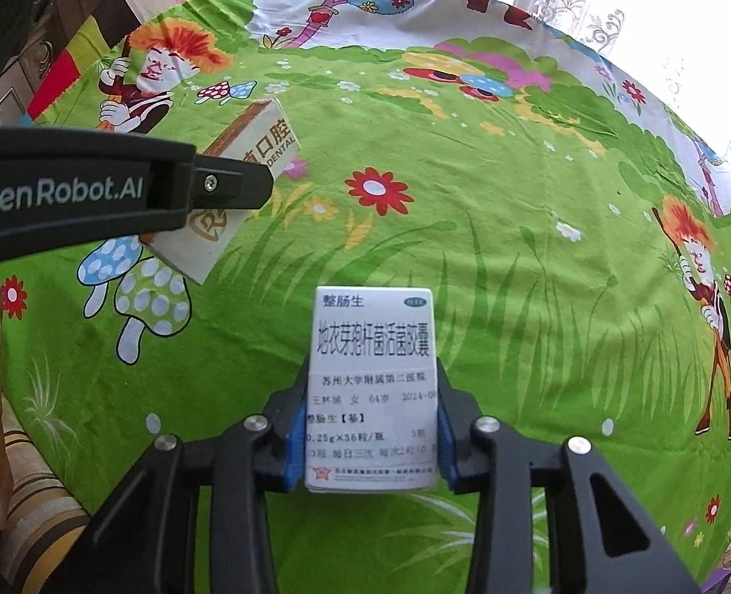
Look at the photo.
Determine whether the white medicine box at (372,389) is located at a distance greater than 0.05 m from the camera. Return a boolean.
true
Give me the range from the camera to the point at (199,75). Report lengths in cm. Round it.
23 cm
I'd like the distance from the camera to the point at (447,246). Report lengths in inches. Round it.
6 in
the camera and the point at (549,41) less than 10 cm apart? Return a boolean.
false
